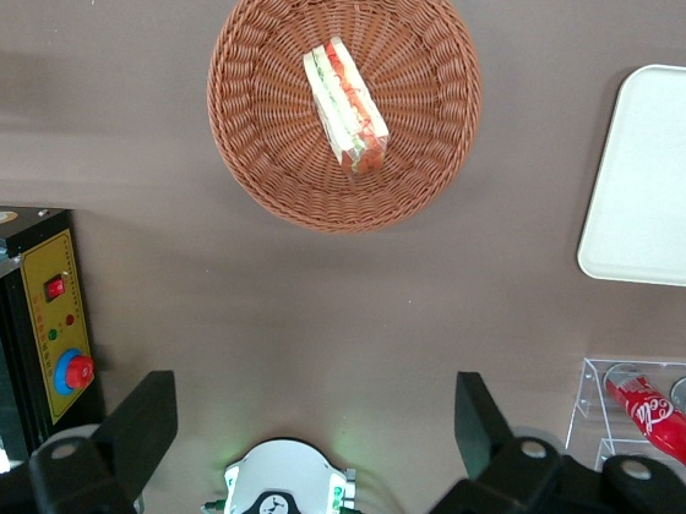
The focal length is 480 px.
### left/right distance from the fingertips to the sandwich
Seen from the wrist camera, the sandwich is offset from the fingertips by 15 mm right.

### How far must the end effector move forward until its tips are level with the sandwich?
Along the gripper's pointing direction, the sandwich lies ahead of the fingertips by 304 mm.

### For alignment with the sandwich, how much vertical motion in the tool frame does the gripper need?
The tool-frame vertical offset from the gripper line to the sandwich comes out to 95 mm up.

